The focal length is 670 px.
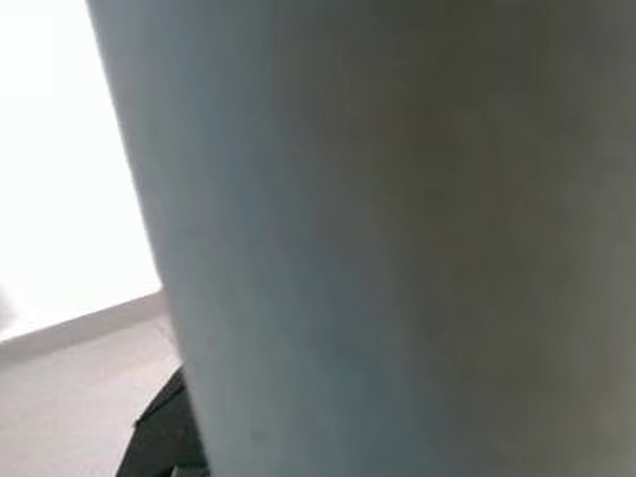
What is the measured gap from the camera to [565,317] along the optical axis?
5.0cm

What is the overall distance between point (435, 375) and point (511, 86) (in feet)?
0.079

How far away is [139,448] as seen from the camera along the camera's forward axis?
7.8 centimetres

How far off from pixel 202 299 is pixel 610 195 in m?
0.035

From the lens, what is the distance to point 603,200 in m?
0.047

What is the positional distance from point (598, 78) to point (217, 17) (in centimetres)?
2.8

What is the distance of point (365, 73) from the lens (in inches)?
1.87

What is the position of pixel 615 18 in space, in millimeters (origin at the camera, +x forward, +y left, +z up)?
(44, -21, 15)

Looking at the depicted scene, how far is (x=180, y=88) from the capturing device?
0.053 m

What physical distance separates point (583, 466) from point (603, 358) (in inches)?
0.46

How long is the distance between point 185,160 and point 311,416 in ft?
0.084

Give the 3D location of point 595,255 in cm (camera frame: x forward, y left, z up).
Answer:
(4.8, -2.1, -0.1)

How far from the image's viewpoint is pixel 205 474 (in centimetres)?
7.0

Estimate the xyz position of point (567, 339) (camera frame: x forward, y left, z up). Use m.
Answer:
(0.051, -0.020, -0.008)

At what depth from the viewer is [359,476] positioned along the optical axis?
0.208 feet

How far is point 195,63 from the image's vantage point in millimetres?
52

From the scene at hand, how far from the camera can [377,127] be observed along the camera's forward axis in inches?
1.90
